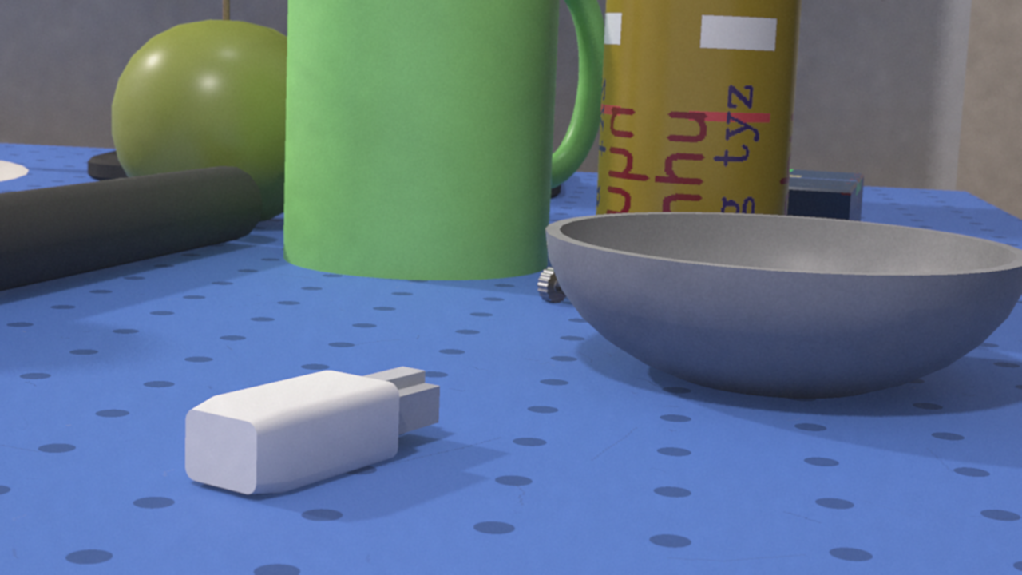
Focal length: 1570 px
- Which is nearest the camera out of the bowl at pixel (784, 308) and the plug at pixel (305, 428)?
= plug
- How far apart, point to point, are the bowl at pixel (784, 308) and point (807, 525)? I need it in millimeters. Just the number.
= 65
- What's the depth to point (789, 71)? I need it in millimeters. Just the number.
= 419
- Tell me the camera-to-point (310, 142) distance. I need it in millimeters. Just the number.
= 466
